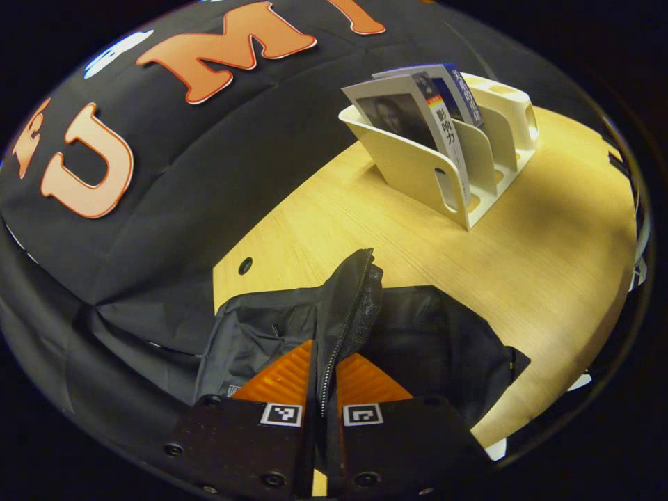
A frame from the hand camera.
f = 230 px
Operator: Please estimate how far the spot at (288, 295) lies from the white rack at (429, 173).
Robot: 30.8 cm
Operator: What's the distance from my viewpoint to the white rack at (429, 173)?
Robot: 26.6 cm
Operator: Which of the two, the spot at (288, 295) or the black bag at (359, 327), is further from the camera?
Robot: The spot at (288, 295)
Operator: Which is farther from the spot the photo was taken from, the spot at (388, 186) or the spot at (312, 152)?
Robot: The spot at (312, 152)
Operator: Farther one, the spot at (298, 385) or the spot at (257, 156)?
Robot: The spot at (257, 156)
